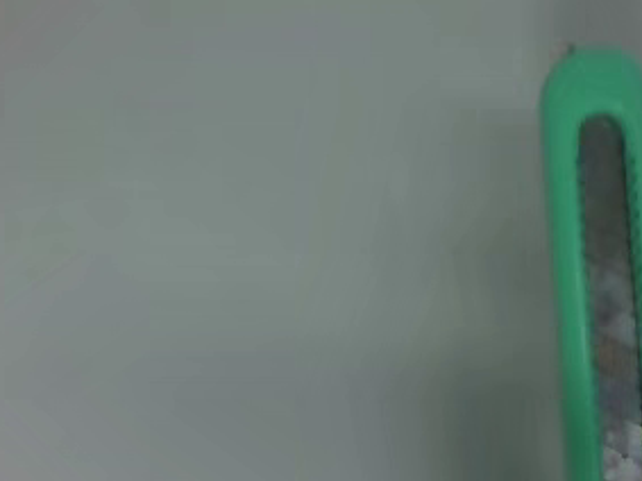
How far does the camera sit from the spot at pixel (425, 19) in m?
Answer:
0.227 meters
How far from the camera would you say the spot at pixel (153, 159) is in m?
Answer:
0.220 meters
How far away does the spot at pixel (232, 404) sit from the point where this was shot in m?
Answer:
0.217 meters
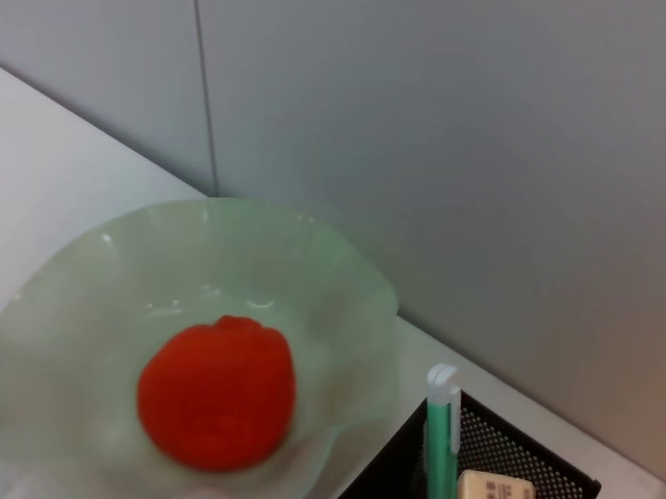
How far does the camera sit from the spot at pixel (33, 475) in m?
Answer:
0.334 meters
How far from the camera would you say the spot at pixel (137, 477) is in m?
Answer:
0.334 meters
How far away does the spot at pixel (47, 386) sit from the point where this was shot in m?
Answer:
0.339 meters
